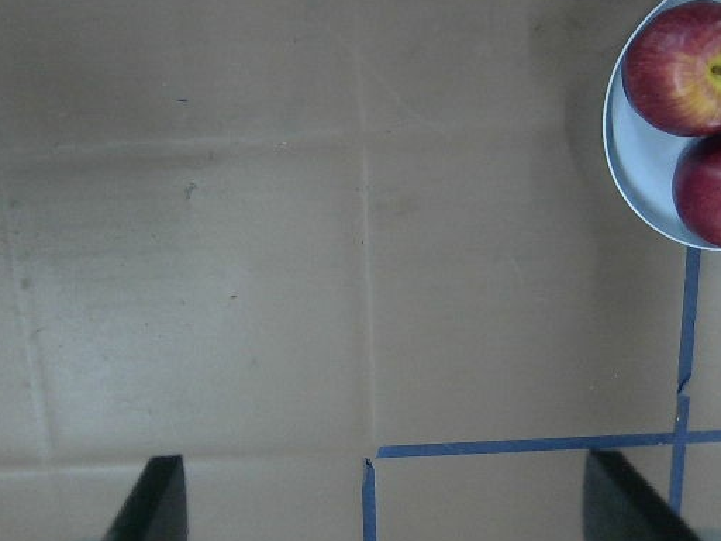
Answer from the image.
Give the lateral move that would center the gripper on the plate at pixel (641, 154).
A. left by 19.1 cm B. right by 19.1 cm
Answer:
B
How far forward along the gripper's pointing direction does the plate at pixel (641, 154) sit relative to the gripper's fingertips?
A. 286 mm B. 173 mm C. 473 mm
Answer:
A
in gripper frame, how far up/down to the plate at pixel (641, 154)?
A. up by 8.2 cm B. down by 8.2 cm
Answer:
A
